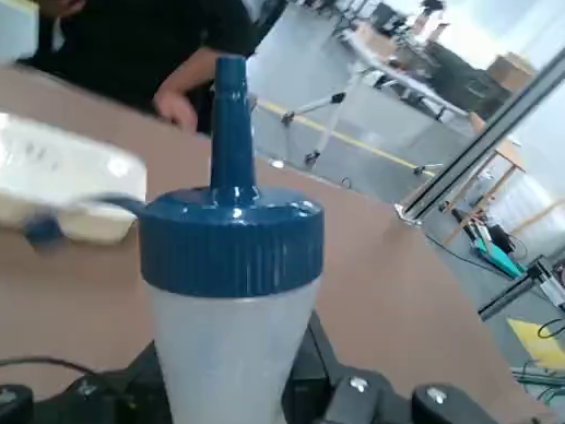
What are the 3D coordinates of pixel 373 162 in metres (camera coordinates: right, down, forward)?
(0.712, -0.394, 3.344)

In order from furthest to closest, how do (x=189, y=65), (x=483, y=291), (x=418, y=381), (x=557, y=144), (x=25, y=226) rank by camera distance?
(x=557, y=144), (x=483, y=291), (x=189, y=65), (x=418, y=381), (x=25, y=226)

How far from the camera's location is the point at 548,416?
0.73 meters

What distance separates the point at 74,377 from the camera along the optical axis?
386 mm

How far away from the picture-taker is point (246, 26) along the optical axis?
0.99 metres

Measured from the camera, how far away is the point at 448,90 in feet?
8.71

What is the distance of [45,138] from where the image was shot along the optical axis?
1.594 feet

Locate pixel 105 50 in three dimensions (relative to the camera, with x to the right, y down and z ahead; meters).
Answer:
(-0.421, -0.384, 0.976)

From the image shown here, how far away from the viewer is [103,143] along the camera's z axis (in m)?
0.63

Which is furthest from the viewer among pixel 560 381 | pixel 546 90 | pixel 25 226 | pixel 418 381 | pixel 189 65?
pixel 560 381

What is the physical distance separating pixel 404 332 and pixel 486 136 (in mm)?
480

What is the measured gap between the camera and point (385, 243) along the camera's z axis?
0.89m

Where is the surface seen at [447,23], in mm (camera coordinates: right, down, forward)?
(1811, -2074, 4595)

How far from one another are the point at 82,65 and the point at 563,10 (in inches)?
178.50

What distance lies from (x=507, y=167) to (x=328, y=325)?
11.286ft

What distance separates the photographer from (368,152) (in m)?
3.44

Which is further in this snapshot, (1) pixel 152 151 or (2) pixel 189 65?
(2) pixel 189 65

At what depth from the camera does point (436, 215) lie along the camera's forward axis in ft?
10.46

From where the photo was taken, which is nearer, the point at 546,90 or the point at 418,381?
the point at 418,381

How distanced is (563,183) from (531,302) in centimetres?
100.6

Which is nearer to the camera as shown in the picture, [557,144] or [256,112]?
[256,112]

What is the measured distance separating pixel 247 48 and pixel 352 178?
1982 mm

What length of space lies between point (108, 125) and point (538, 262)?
1356mm
